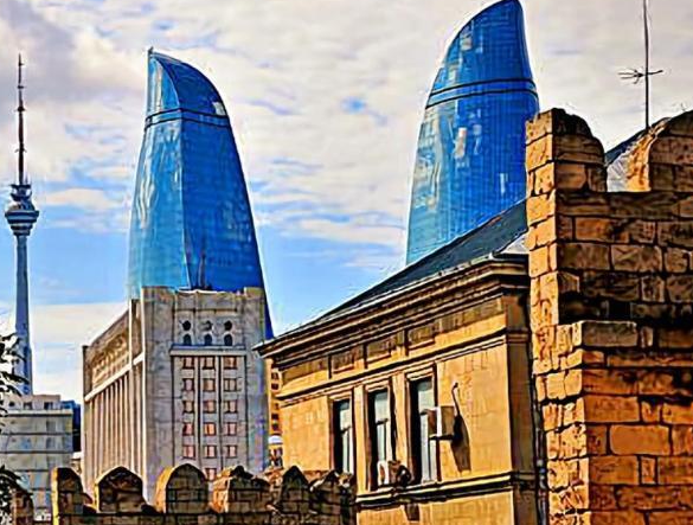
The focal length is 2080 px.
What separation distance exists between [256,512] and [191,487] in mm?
957

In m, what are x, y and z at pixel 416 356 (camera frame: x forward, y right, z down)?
(34.57, 1.15, 1.54)

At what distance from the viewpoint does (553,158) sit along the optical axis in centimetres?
1246

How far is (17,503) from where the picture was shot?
1144 inches

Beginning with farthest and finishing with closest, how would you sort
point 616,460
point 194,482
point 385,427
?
point 385,427, point 194,482, point 616,460

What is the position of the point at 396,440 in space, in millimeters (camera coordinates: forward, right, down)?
(35255, 829, 2982)

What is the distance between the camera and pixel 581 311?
12.4m

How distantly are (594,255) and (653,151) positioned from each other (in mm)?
754

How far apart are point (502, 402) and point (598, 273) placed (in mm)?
19156

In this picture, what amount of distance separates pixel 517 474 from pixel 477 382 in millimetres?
1710

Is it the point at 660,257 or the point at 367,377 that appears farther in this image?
the point at 367,377

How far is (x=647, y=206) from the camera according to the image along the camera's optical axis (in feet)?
41.1

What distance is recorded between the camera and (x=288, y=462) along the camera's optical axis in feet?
132

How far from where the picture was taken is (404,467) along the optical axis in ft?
114

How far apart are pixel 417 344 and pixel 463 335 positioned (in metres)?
1.97

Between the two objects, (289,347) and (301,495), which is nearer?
(301,495)

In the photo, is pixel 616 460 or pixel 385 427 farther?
pixel 385 427

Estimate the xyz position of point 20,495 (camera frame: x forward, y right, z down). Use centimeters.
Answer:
(2918, -458, 328)

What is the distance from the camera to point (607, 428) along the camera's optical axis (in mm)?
12236

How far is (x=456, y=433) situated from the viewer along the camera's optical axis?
32.8 metres

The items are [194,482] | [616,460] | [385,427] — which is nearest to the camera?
[616,460]

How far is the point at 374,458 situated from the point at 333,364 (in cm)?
242

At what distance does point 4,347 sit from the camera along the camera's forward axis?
1167 inches
